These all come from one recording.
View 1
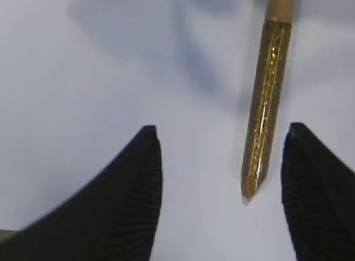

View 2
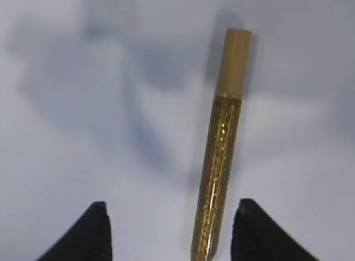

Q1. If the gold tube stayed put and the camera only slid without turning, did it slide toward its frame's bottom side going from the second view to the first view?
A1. yes

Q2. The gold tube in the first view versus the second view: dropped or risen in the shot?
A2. risen

